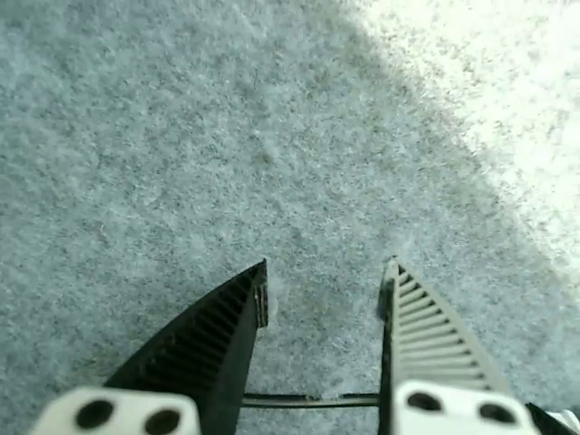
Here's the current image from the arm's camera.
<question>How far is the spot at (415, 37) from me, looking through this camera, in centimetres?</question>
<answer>13.0</answer>
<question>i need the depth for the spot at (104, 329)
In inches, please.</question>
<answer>6.5</answer>
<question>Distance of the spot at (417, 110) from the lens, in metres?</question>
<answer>0.137</answer>
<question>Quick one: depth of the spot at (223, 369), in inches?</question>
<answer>3.6</answer>
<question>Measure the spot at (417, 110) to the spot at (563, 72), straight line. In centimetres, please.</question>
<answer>4.9</answer>
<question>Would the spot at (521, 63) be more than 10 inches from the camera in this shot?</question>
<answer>no</answer>
